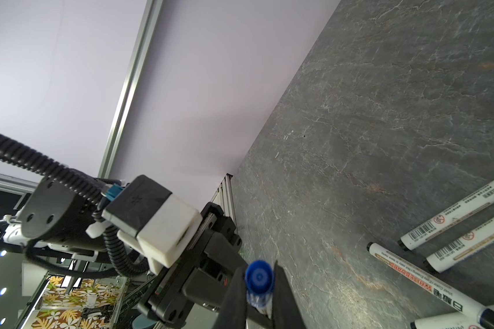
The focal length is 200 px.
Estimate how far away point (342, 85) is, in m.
0.391
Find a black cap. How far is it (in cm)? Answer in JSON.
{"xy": [412, 324], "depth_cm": 18.6}
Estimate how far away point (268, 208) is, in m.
0.467
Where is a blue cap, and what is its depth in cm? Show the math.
Position in the image: (259, 274)
Endpoints: (245, 281), (273, 274)
Span in pixels = √((273 - 245)² + (281 - 274)²) = 29 px
Actual span ≈ 1.2 cm
Distance from the camera = focal length × actual span / span in pixels = 200 × 1.2 / 29 = 8.3 cm
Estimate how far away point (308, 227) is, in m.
0.344
